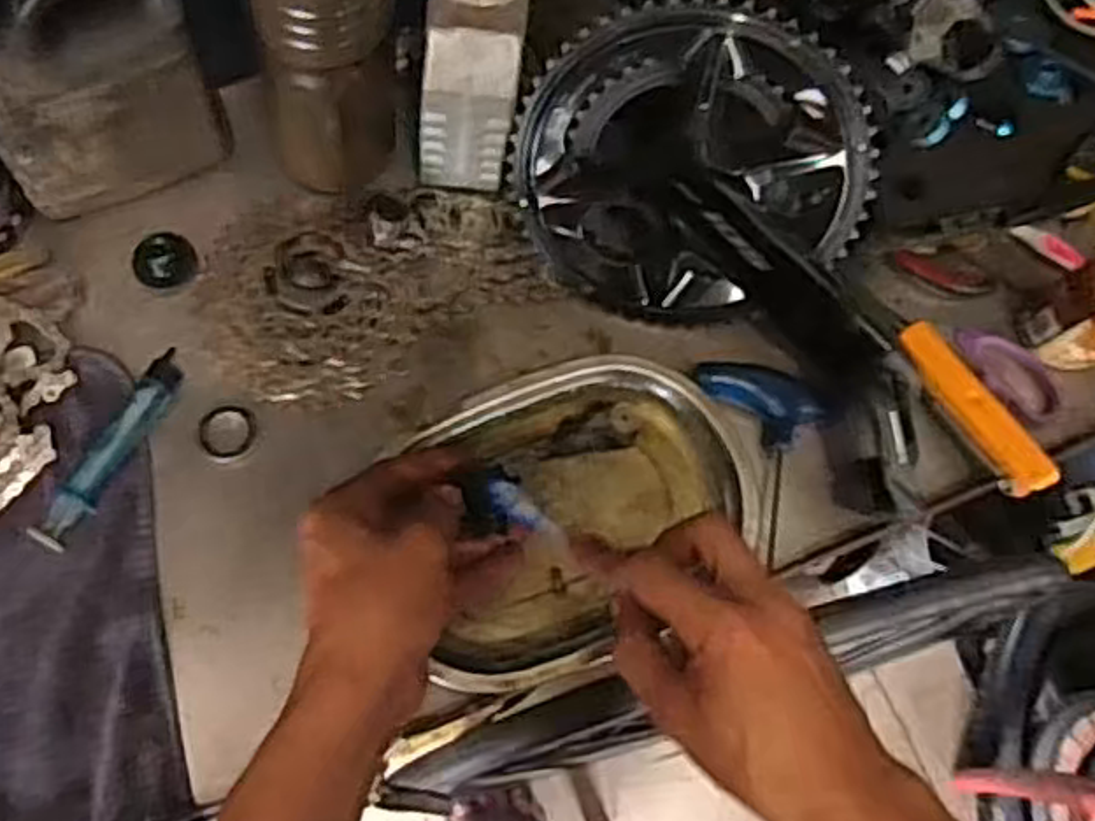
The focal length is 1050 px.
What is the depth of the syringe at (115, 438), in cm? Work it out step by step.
Opposite edges: (176, 354), (37, 543)
Real span ≈ 13.7 cm
Span in the image = √((176 − 37)² + (543 − 354)²) = 235 px
Depth = focal length × real span ÷ span in the image = 1050 × 13.7 ÷ 235 = 61.2 cm
